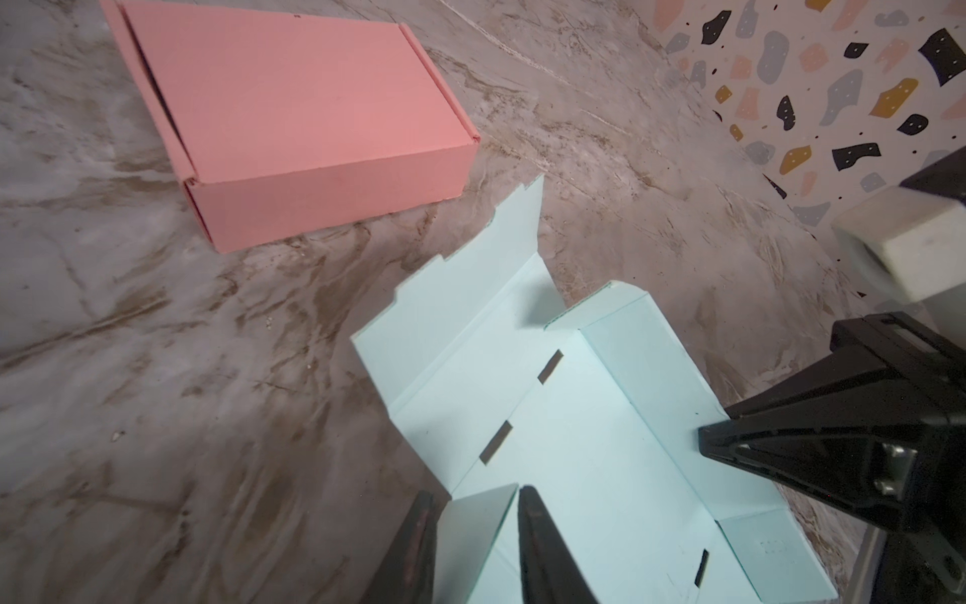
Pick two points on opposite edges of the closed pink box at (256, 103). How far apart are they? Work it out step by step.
Actual span ~ 15.4 cm
Edge pixels: (156, 128), (432, 61)
Apparent span = sqrt((432 - 156)**2 + (128 - 61)**2) = 284 px
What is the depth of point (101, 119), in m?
0.171
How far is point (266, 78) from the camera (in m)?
0.167
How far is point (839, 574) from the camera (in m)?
0.240
